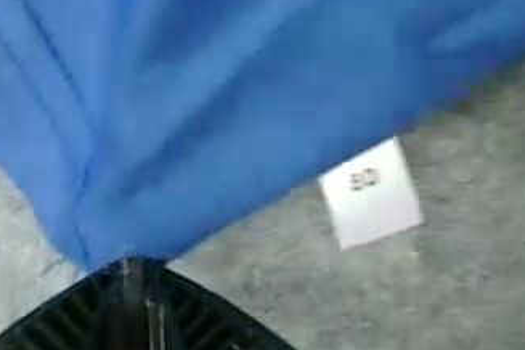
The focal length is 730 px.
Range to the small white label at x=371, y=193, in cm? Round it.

14 centimetres

